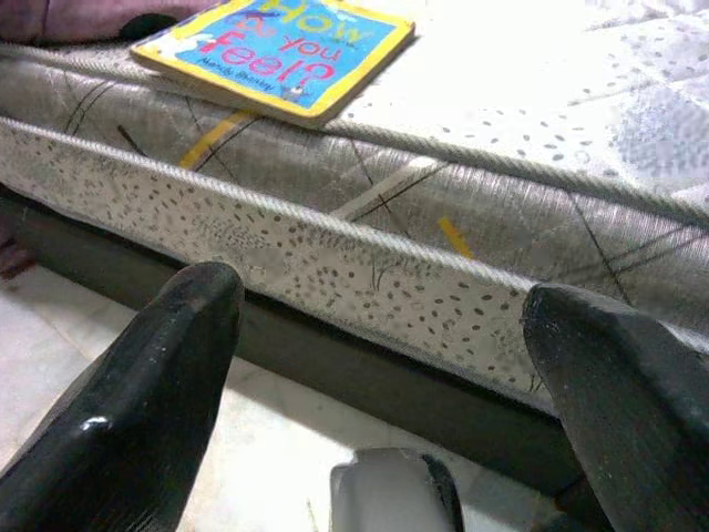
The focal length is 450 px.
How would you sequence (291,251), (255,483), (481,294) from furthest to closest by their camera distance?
(255,483)
(291,251)
(481,294)

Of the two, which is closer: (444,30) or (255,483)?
(444,30)

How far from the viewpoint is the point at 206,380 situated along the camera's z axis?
77 mm

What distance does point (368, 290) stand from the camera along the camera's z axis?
14.29 inches

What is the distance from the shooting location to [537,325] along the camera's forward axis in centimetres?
9.6

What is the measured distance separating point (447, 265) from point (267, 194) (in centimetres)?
14.8

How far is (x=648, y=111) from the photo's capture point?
29.5 centimetres

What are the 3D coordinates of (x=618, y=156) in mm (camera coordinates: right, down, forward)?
(157, -66, 266)

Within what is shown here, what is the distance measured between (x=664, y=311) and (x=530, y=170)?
0.109m

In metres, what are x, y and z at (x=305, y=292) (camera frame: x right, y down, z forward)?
(-0.047, 0.023, 0.412)

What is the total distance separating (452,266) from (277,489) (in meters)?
0.389

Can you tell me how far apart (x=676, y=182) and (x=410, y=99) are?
17.3cm

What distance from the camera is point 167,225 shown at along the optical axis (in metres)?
0.440

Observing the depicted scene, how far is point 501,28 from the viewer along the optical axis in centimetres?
38.8

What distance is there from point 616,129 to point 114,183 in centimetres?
42.3

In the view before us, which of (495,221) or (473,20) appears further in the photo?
(473,20)

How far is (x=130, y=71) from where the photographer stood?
0.355 metres

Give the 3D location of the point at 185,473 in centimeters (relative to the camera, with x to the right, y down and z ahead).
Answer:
(-2.7, 3.3, 7.2)

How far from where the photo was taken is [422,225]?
0.294 metres

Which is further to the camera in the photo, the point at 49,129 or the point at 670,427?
the point at 49,129

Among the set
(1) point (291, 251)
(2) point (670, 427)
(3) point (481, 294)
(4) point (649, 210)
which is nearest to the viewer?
(2) point (670, 427)

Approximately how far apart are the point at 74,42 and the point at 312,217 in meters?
0.298

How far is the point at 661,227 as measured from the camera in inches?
9.38
